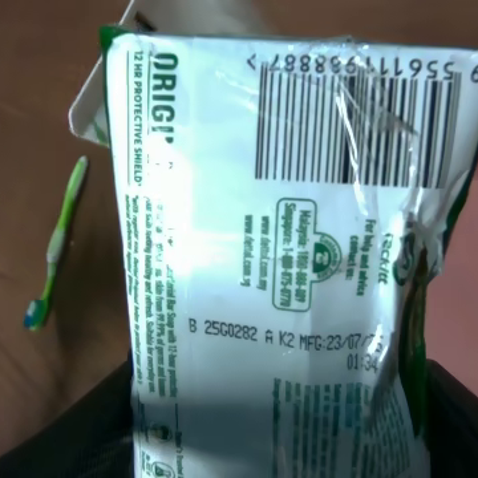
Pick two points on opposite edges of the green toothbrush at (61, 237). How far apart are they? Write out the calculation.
Real size ≈ 17.9 cm
Opposite edges: (31, 330), (87, 159)
Apparent size = √((87 - 31)² + (330 - 159)²) = 180 px
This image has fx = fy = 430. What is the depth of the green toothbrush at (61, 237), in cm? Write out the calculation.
Distance = focal length × real size / apparent size = 430 × 17.9 / 180 = 42.8 cm
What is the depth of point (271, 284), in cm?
6.8
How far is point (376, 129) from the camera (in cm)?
6.3
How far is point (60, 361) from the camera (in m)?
0.401
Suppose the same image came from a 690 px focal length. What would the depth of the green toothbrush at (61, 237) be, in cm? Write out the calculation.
Distance = focal length × real size / apparent size = 690 × 17.9 / 180 = 68.6 cm
